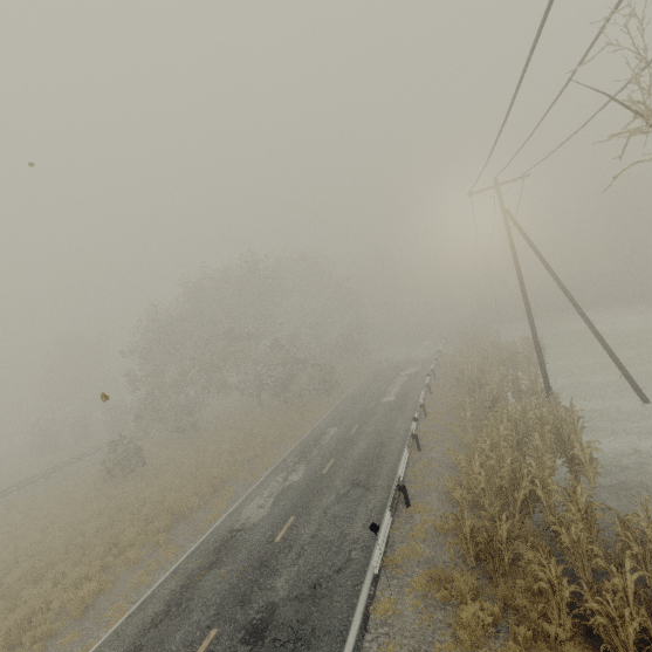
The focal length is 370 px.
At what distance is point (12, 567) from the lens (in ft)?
51.7

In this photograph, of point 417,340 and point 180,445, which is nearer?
point 180,445

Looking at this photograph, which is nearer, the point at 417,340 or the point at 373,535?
the point at 373,535

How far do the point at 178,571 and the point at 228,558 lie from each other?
1845mm

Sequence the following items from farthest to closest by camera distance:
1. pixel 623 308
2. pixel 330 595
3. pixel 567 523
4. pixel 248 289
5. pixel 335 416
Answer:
1. pixel 623 308
2. pixel 248 289
3. pixel 335 416
4. pixel 330 595
5. pixel 567 523

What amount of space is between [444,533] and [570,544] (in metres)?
3.62

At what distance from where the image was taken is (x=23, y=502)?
25.6 m

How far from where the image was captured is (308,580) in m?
11.0

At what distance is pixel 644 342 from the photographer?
30.3 metres

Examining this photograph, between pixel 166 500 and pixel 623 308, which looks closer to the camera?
pixel 166 500

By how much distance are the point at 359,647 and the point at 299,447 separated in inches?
567

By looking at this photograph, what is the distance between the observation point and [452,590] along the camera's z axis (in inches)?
364

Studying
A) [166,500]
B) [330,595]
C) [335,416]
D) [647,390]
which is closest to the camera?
[330,595]

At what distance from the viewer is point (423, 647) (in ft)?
27.9

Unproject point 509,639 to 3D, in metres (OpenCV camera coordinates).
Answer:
(3.78, 6.50, 8.30)
